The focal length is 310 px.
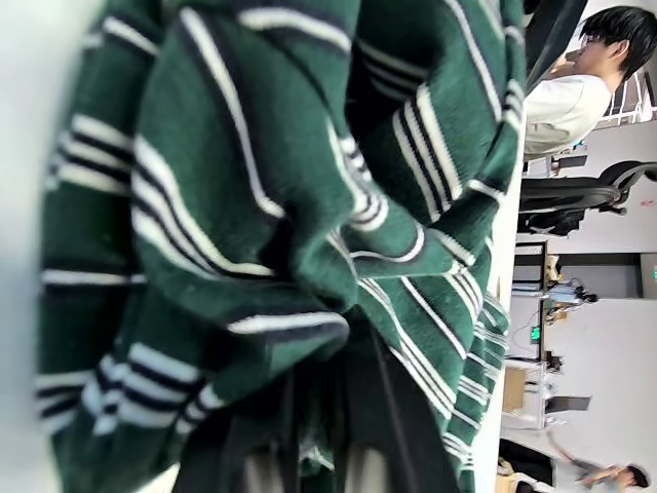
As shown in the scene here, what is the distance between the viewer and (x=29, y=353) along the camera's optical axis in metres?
0.082

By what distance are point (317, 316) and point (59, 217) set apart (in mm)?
75

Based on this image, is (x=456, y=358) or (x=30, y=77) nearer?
(x=30, y=77)

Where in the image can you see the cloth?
(258,154)

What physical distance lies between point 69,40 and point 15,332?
0.076m

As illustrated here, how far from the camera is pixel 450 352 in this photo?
107 mm

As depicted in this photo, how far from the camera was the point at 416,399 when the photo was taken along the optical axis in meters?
0.062

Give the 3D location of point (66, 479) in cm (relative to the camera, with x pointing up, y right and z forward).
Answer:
(-5.2, -6.5, 7.6)

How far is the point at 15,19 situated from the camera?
6.3 cm

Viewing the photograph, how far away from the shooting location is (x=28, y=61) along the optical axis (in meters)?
0.073

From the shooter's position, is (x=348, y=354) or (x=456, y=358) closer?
(x=348, y=354)

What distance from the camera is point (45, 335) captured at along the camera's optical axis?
3.29 inches

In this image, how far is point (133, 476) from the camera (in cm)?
7.4

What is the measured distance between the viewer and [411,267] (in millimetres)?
82

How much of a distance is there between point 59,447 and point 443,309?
114mm

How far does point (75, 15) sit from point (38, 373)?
9.2cm

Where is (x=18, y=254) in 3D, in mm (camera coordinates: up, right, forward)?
(4, -74, 74)
